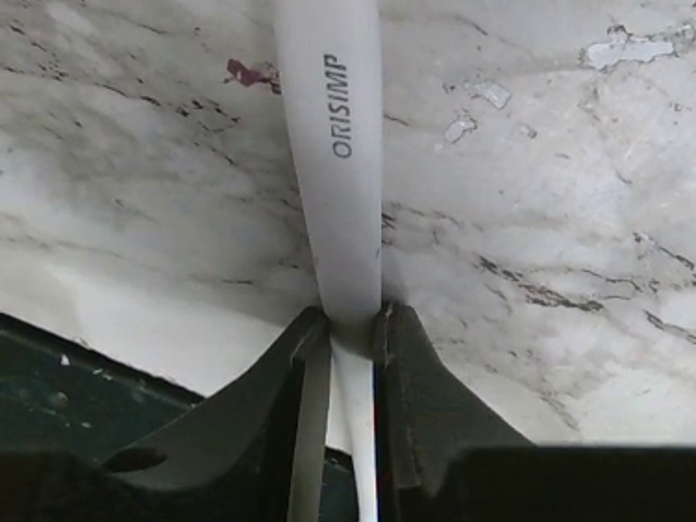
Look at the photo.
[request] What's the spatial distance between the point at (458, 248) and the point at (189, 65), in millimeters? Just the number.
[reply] 60
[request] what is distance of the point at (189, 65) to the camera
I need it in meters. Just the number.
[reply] 0.115
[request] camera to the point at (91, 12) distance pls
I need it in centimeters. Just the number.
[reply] 10.9
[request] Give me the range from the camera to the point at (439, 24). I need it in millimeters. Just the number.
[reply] 110
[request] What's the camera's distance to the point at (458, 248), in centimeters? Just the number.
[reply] 13.9
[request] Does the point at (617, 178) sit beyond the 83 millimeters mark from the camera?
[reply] yep
